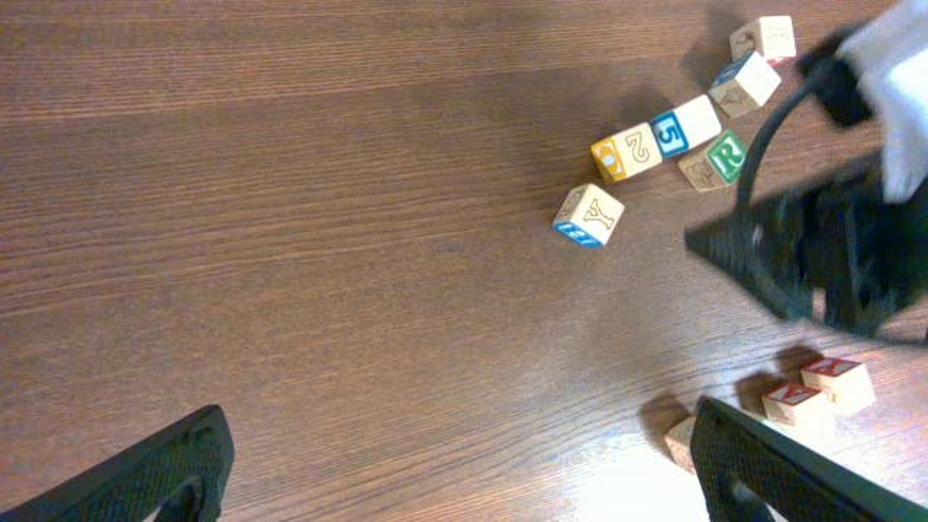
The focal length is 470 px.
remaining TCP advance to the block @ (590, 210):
222 mm
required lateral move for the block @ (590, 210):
right
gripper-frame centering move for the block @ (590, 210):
83 mm right, 34 mm down
